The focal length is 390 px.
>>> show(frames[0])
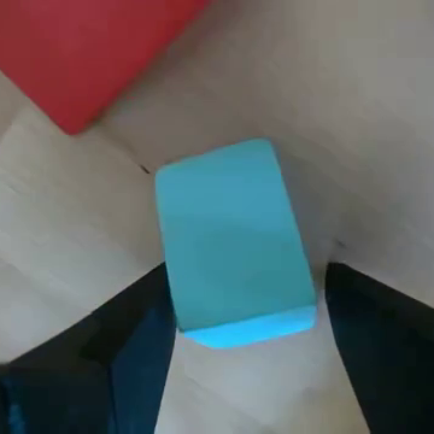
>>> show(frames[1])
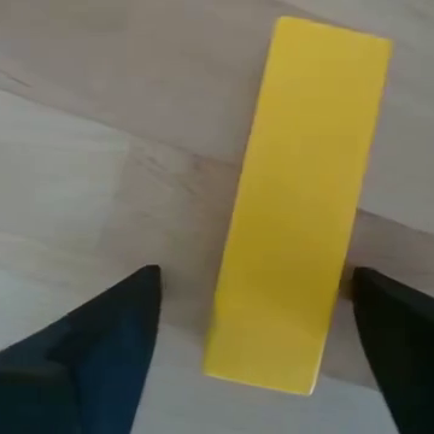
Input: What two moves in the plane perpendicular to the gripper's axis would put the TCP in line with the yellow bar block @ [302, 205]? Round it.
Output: 0.01 m right and 0.03 m up, roughly.
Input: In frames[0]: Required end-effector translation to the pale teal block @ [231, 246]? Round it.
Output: Should be 0.01 m left, 0.02 m up and 0.02 m back.
